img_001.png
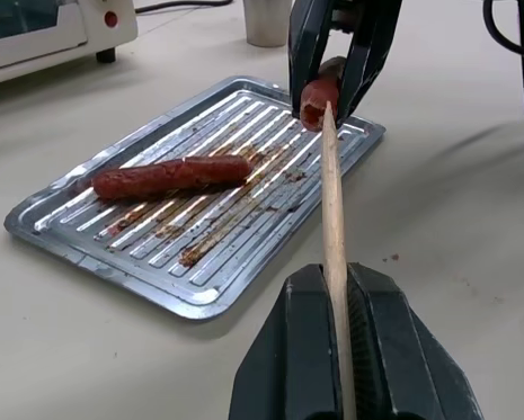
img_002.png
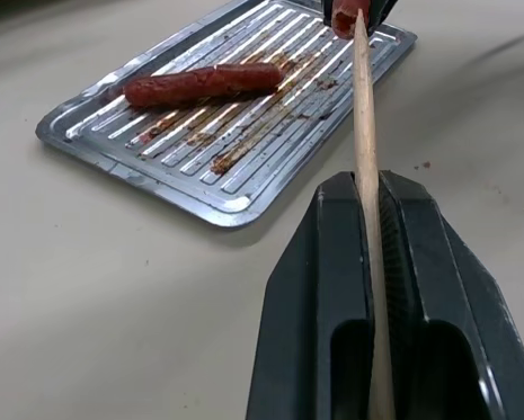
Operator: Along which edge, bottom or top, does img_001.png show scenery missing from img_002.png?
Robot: top
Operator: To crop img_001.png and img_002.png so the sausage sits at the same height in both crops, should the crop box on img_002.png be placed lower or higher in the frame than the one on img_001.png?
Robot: higher
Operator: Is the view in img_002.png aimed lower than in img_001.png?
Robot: yes
